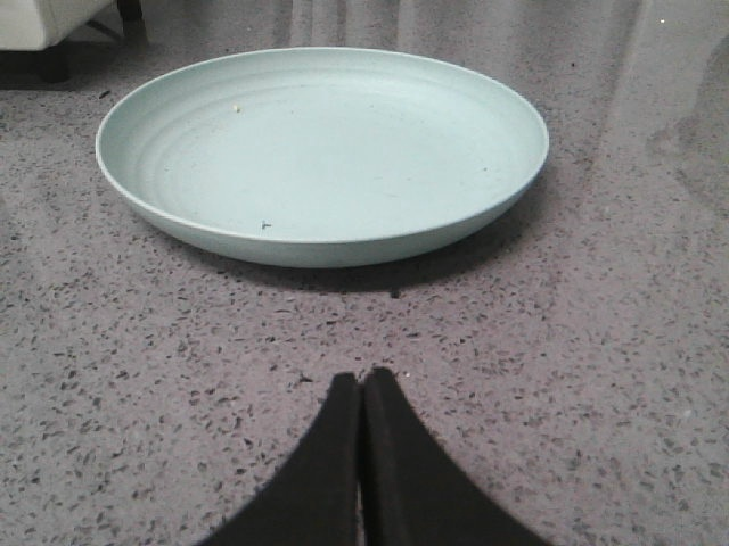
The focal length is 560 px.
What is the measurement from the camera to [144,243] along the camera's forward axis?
0.741 feet

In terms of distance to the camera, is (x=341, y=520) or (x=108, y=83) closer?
(x=341, y=520)

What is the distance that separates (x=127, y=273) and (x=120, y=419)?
0.07 metres

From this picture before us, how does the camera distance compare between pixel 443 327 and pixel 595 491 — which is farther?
pixel 443 327

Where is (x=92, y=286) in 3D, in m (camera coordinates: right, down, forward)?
(-0.097, 0.010, 0.205)

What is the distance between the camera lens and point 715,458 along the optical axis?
0.15 metres

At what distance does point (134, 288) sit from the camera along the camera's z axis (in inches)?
8.06

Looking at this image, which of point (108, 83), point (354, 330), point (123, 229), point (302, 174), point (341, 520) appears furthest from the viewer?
point (108, 83)

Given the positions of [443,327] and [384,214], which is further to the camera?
[384,214]

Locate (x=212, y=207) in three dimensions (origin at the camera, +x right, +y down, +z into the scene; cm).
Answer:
(-6.4, -2.3, 24.3)

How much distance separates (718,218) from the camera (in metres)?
0.25

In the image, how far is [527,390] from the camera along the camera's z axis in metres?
0.17

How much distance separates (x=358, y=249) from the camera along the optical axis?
18.8cm

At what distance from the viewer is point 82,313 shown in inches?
7.63

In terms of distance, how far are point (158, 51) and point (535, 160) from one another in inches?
11.78

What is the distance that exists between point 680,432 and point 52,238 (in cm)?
23.2

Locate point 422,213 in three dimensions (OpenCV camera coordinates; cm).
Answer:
(2.6, -2.0, 24.3)

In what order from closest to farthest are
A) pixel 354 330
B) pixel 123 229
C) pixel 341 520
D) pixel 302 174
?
1. pixel 341 520
2. pixel 354 330
3. pixel 123 229
4. pixel 302 174

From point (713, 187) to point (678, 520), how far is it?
190 millimetres

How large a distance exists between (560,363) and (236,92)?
236 mm

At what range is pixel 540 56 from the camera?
42.6cm

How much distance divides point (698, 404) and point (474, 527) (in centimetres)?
13.9

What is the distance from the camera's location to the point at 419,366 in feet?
0.58
